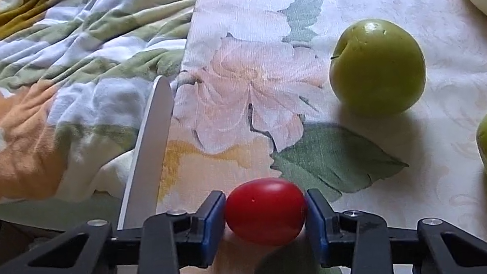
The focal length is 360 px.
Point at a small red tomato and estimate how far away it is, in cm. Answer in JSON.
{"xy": [266, 209], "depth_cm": 13.2}
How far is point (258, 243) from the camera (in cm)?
14.3
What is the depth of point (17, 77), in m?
0.512
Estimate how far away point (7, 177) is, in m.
0.414
